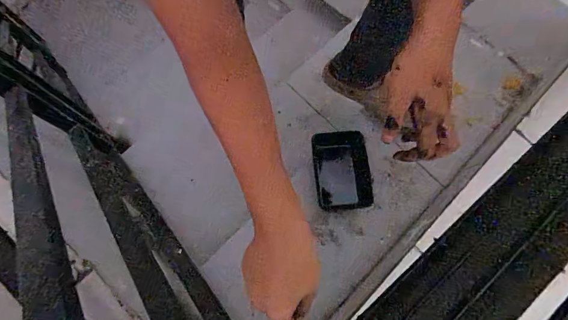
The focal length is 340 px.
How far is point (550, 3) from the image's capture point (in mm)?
838

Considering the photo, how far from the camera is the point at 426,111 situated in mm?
361

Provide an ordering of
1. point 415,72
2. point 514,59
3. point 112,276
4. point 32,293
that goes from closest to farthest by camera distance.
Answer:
point 415,72 < point 32,293 < point 112,276 < point 514,59

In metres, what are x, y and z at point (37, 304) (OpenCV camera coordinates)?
(-0.342, 0.200, 0.476)

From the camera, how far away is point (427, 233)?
0.576m

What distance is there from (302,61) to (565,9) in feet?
2.159

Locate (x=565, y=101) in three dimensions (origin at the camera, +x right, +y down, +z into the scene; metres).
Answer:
(0.620, -0.129, 0.755)

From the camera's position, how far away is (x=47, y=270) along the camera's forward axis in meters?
0.494

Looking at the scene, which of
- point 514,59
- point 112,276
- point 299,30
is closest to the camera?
point 112,276

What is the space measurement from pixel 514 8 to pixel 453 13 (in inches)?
29.82

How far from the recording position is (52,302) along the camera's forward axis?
493mm

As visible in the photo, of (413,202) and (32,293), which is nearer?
(32,293)

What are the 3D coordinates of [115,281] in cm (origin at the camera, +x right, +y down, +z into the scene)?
(-30.1, 21.7, 61.1)

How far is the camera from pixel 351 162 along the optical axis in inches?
31.01

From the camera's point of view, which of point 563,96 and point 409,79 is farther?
point 563,96

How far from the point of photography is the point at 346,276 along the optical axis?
74.3 centimetres

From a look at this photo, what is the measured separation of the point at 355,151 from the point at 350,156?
0.015 meters

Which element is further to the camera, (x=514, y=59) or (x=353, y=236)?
(x=514, y=59)

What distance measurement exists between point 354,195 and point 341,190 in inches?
1.27

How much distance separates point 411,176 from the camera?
78.8 centimetres

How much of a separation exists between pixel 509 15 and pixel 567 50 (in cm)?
19.1

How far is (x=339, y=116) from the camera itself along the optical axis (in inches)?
40.72

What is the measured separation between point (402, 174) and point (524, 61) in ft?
1.450
